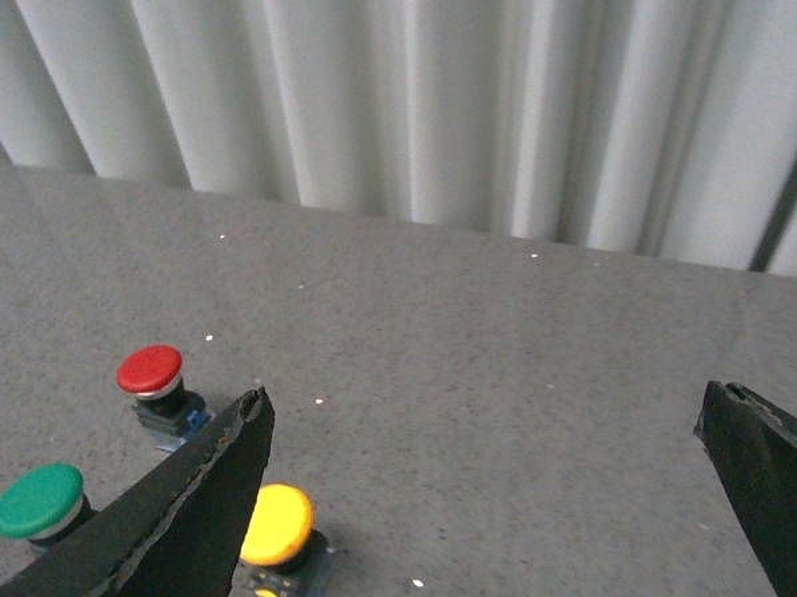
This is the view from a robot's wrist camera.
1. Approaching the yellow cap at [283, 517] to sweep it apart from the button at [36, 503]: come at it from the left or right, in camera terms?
left
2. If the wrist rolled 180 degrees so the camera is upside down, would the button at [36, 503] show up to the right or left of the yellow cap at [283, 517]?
right
